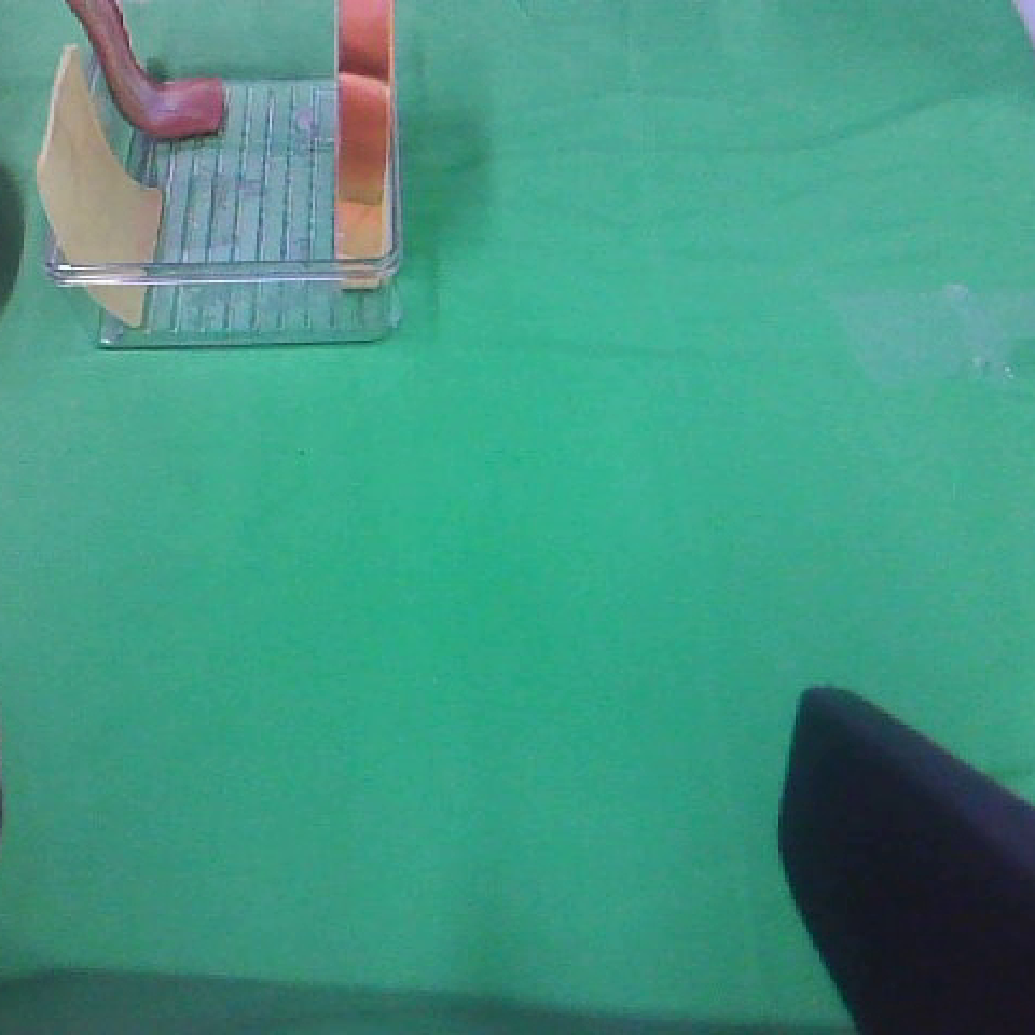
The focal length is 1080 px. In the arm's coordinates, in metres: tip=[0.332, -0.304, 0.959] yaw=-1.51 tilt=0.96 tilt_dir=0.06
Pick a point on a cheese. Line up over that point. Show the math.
Cheese: pixel (93, 195)
Spot straight below the gripper: (380, 1032)
Error right in the picture ≈ -0.112 m
Error up in the picture ≈ 0.289 m
Picture right, in the arm's axes = (cos(yaw), sin(yaw)) = (cos(-1.51), sin(-1.51)) = (0.061, -0.998)
Picture up, in the arm's axes = (-sin(yaw), cos(yaw)) = (0.998, 0.061)
Move = error right × picture right + error up × picture up = -0.112 × (0.061, -0.998) + 0.289 × (0.998, 0.061) = (0.282, 0.129) m
Goal = tip + move = (0.332, -0.304) + (0.282, 0.129) = (0.614, -0.175) m
Length of the move = √(0.282² + 0.129²) = 0.310 m
Lined up before the move (within 0.02 m)? 0.310 ≥ 0.02, so no
